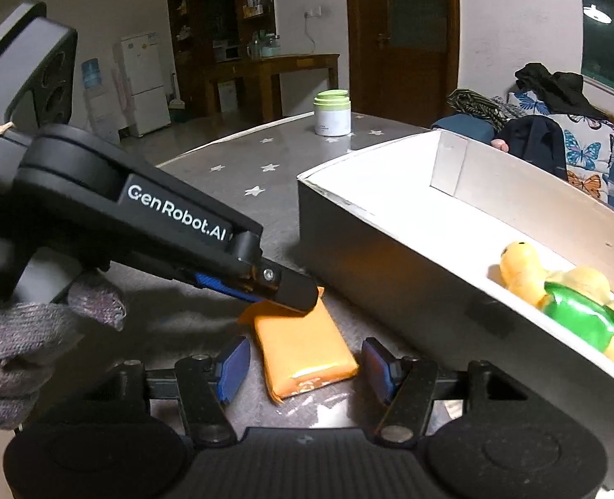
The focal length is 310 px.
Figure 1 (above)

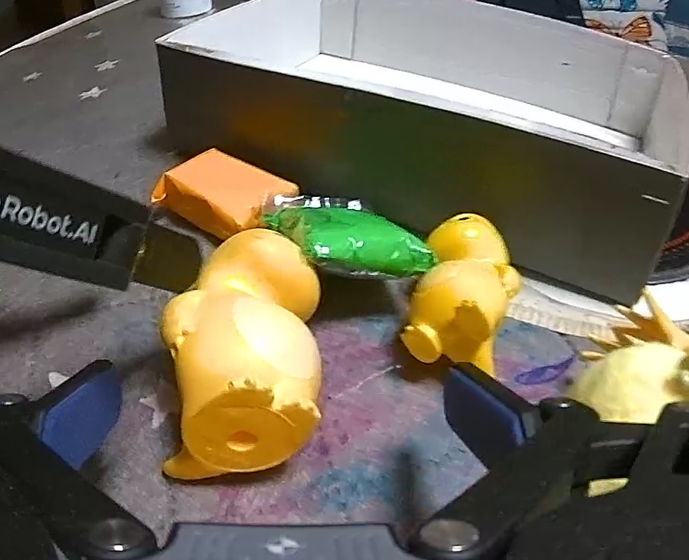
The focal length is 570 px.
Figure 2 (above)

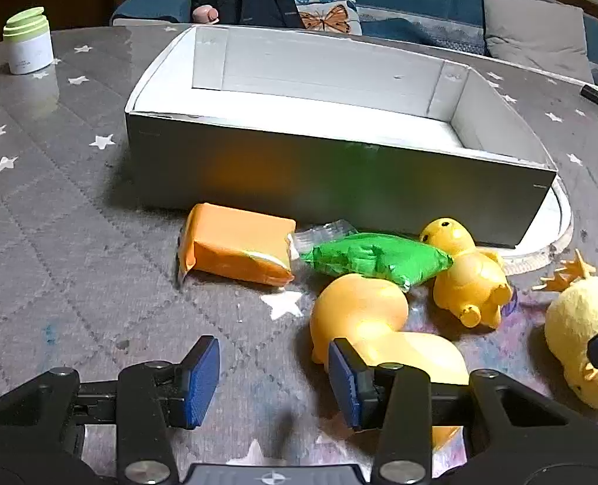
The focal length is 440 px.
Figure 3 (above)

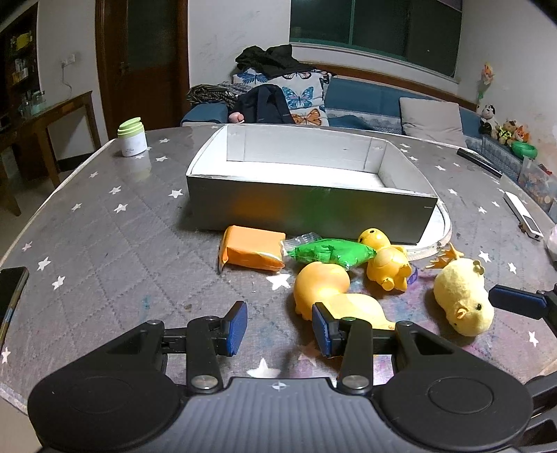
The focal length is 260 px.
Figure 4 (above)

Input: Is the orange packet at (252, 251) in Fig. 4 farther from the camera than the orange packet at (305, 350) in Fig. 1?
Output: yes
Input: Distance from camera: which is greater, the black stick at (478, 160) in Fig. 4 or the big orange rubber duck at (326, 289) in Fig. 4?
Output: the black stick
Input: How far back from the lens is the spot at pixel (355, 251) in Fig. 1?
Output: 0.174 meters
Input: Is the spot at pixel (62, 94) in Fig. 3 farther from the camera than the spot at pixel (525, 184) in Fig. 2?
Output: yes
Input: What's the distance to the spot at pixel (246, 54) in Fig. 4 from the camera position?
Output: 1.465 meters
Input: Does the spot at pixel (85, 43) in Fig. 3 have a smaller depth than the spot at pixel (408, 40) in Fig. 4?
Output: yes
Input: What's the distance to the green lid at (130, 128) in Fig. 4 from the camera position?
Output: 0.442 meters
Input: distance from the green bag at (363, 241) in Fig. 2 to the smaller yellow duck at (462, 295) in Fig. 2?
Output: 0.042 meters
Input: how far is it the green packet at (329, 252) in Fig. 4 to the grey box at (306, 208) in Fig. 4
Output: 0.063 meters
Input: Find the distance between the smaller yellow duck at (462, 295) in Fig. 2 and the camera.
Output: 0.189 meters
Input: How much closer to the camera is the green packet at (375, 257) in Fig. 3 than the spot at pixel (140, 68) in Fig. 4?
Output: 1.427 meters
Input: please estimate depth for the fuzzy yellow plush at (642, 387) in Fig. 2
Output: 0.142 meters
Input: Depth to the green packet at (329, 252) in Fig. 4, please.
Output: 0.223 meters
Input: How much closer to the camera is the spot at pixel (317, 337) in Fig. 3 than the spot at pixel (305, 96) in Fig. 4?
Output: 1.288 meters
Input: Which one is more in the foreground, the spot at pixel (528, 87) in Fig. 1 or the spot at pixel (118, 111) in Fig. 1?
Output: the spot at pixel (528, 87) in Fig. 1
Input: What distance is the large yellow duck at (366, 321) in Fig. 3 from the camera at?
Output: 0.188 meters
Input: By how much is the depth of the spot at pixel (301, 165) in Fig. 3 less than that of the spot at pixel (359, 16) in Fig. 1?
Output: 1.542 meters
